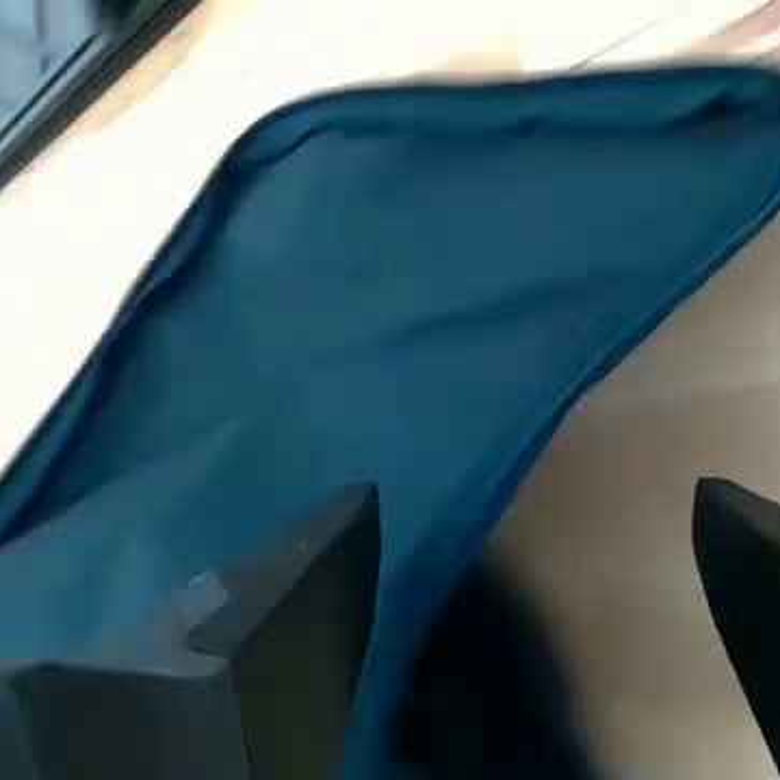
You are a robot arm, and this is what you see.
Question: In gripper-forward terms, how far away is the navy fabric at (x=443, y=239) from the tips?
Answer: roughly 0.150 m

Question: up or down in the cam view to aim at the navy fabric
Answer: up

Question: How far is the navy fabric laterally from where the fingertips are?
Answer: 0.023 m to the left

